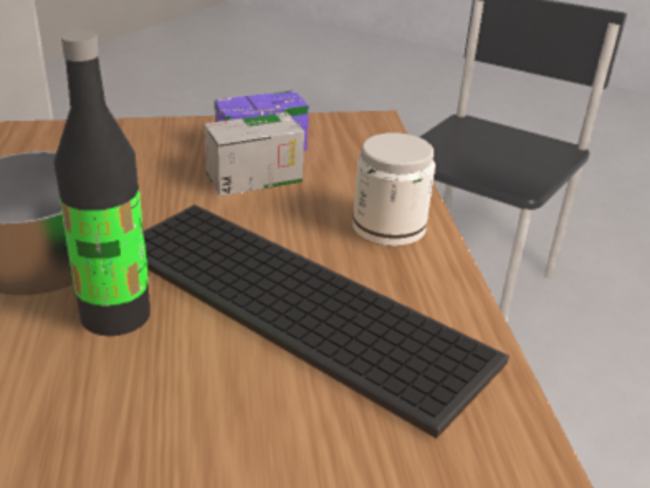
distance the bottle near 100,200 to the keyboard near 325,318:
0.26m
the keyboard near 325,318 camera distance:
0.77m
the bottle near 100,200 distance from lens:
0.67m
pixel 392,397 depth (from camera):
0.69m
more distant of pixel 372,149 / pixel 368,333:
pixel 372,149
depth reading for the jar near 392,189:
0.87m
